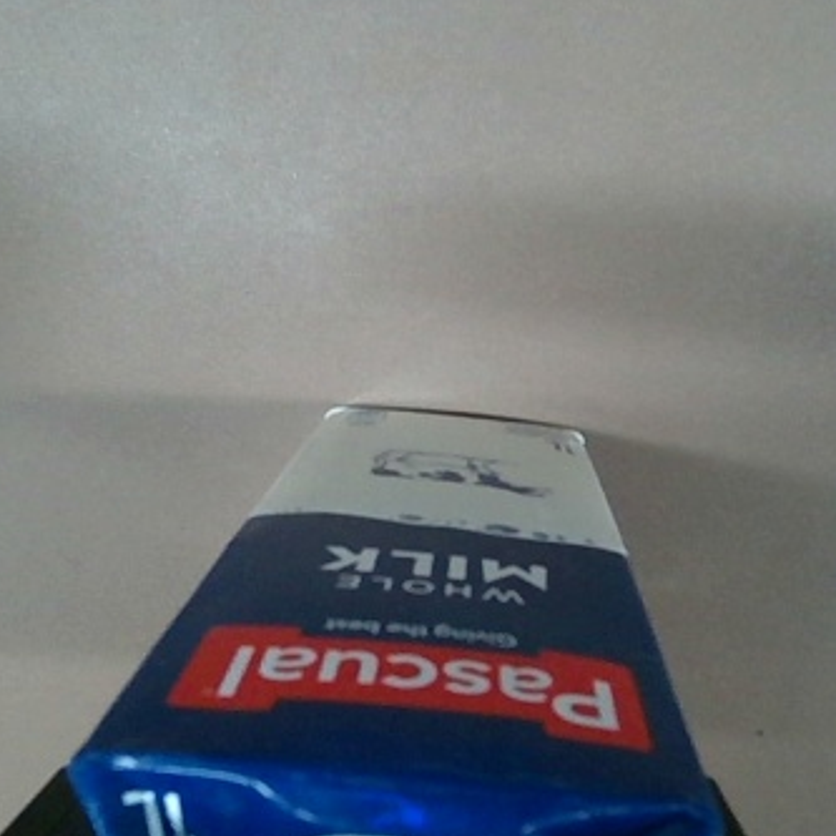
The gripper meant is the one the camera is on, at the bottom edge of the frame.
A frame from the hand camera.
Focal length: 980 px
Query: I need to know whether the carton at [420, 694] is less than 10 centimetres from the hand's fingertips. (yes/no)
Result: yes
